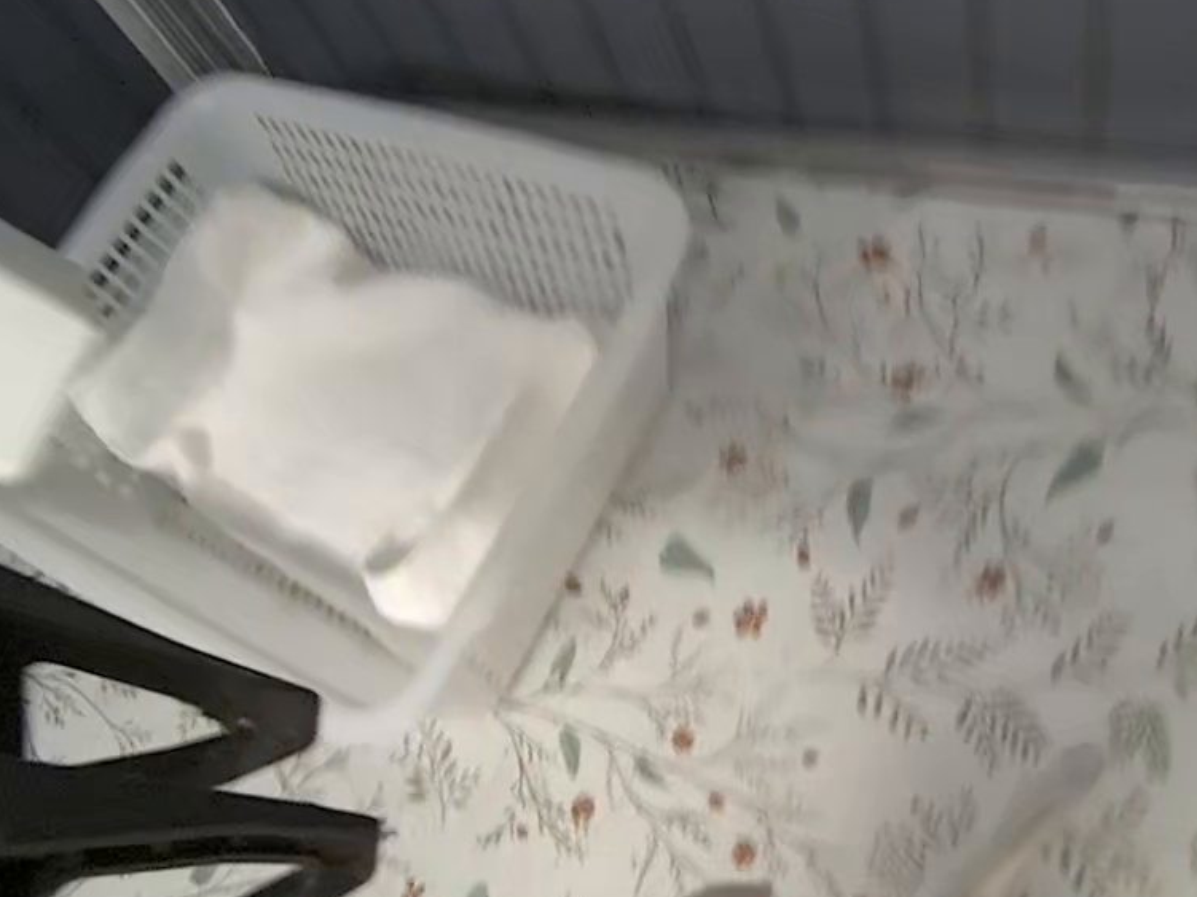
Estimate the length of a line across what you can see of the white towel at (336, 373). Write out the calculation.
Actual span ≈ 15.8 cm
Edge pixels: (246, 539), (391, 272)
Apparent span = √((391 - 246)² + (539 - 272)²) = 304 px
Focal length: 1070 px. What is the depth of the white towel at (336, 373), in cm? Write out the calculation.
Distance = focal length · actual span / apparent span = 1070 · 15.8 / 304 = 55.6 cm
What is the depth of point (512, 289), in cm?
57.0
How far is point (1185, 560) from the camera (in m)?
0.441
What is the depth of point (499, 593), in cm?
41.4
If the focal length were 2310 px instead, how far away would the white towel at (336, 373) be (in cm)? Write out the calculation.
Distance = focal length · actual span / apparent span = 2310 · 15.8 / 304 = 120.1 cm
